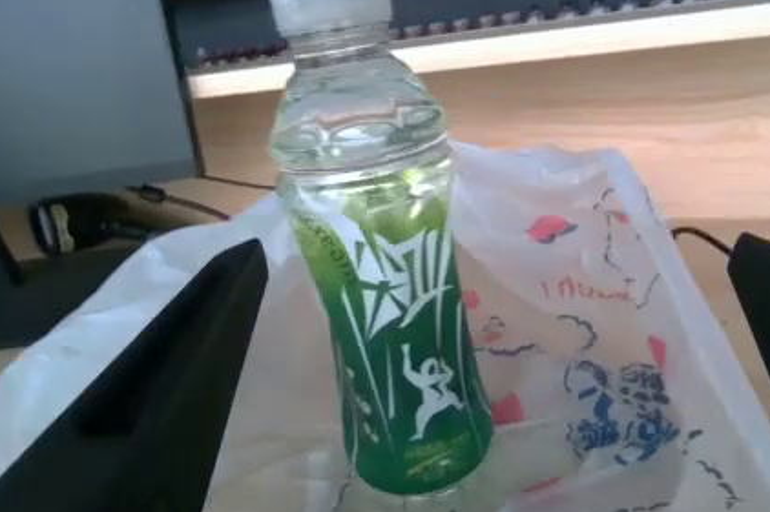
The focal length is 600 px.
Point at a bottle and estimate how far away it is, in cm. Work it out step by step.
Position in the image: (398, 334)
Endpoints: (301, 251), (451, 228)
Size in pixels = sqrt((451 - 301)^2 + (251 - 228)^2) = 152 px
True size: about 5.8 cm
Distance = focal length * true size / size in pixels = 600 * 5.8 / 152 = 22.9 cm
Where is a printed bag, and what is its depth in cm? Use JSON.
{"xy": [626, 407], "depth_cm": 31.4}
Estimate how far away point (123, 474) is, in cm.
6.9
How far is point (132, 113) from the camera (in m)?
0.51
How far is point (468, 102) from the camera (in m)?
0.54
